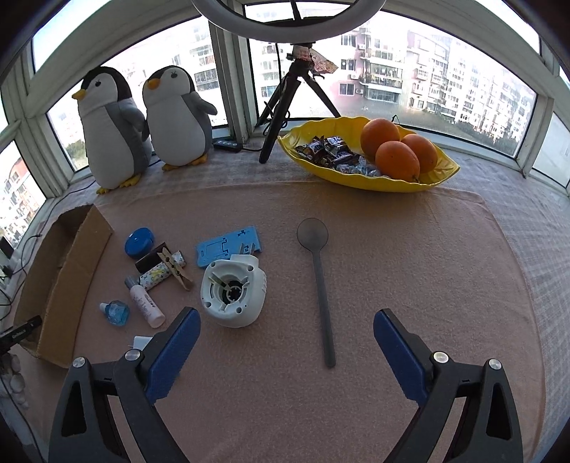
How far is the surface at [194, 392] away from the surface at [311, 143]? About 374 mm
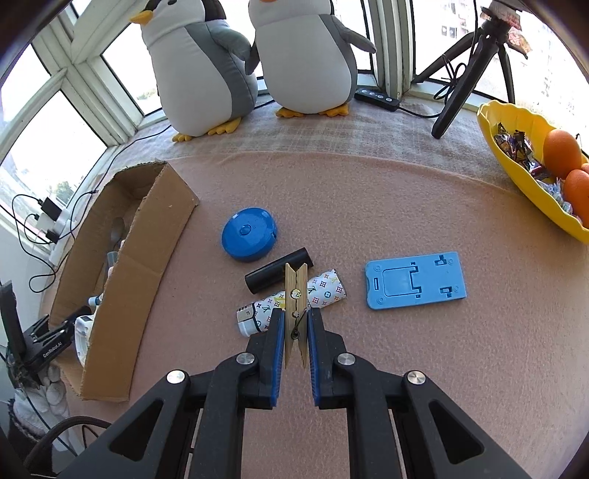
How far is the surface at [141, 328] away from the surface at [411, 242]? About 263 mm
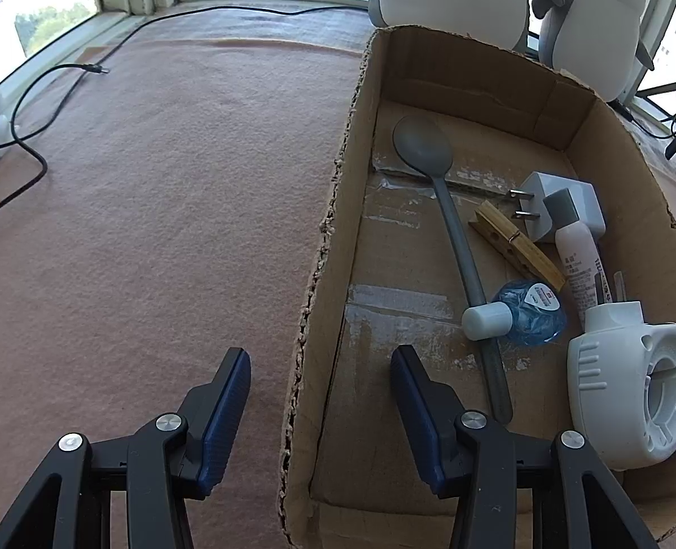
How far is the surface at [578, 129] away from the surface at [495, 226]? About 142 mm
